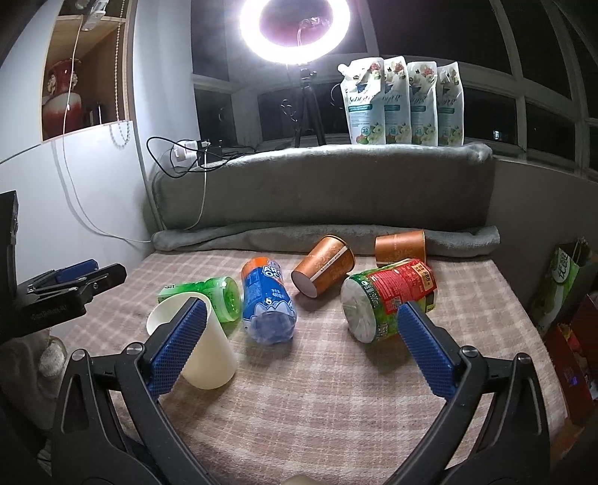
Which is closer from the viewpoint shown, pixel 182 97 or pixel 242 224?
pixel 242 224

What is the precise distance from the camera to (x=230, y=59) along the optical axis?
955mm

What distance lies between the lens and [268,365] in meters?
0.237

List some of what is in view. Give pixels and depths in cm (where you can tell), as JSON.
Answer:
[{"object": "ring light", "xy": [295, 26]}, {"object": "red-green can", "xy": [388, 298], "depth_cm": 21.5}, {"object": "blue bottle", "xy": [267, 302], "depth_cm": 25.1}]

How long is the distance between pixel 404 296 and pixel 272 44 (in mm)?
577

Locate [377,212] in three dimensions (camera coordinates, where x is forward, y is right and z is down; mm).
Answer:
(436, 151, -46)

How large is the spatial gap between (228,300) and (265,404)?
0.486 ft

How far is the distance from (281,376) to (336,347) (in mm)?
75

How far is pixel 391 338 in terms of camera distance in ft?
0.810

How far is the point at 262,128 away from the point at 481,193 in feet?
3.809

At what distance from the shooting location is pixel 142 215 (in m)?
0.573

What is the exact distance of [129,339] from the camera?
0.877 feet

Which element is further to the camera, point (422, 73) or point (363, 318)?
point (422, 73)

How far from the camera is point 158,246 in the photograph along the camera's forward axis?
54.4 centimetres

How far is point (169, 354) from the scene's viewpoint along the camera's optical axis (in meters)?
0.068

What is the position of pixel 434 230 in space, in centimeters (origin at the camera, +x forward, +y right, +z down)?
(41.5, 27.4, -1.1)

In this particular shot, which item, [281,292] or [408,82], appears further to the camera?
[408,82]

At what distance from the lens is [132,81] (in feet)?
1.412
